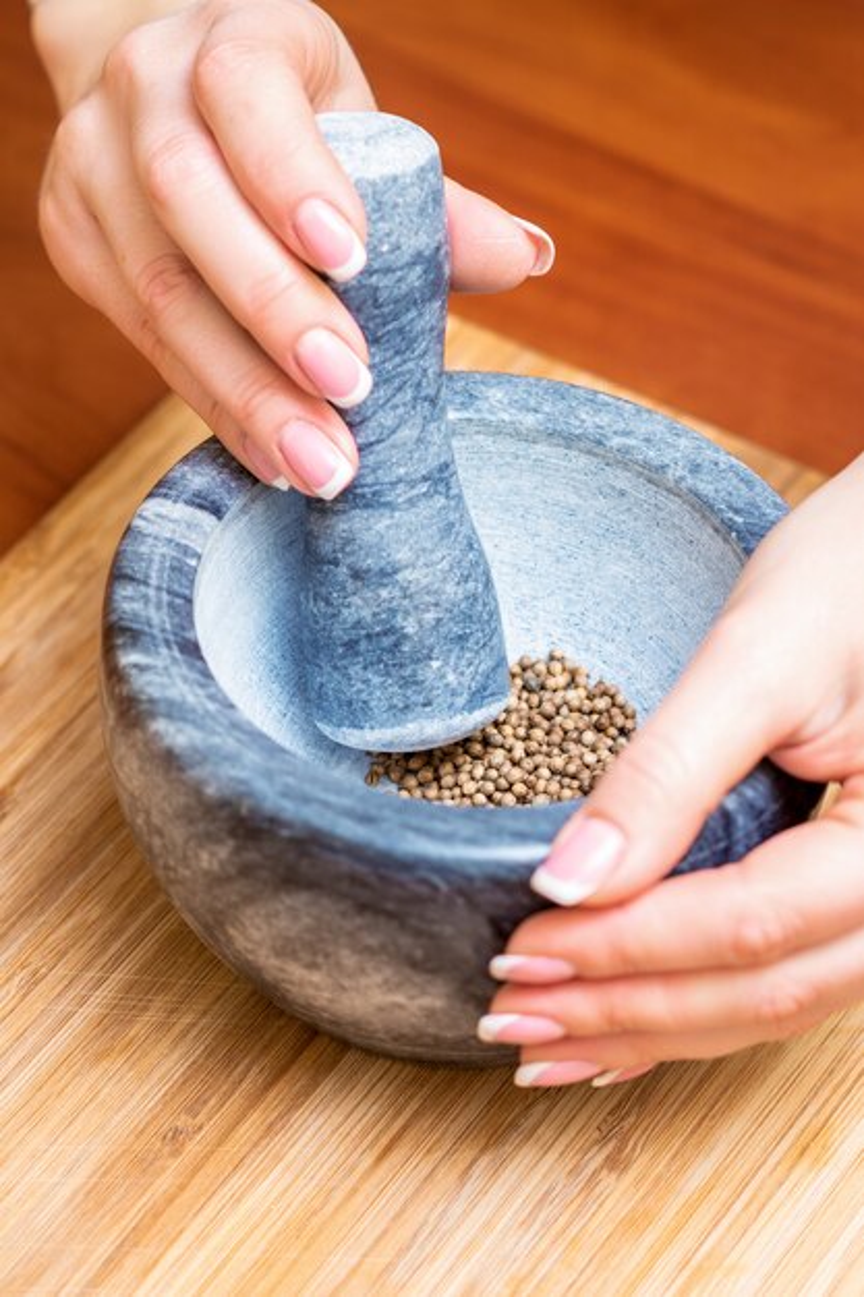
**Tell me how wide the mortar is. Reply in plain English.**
It measures about 120 mm.

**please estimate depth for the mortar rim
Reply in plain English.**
Maybe 471 mm.

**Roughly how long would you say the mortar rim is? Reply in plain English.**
Looks like 118 mm.

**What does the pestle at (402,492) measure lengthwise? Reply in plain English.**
About 113 mm.

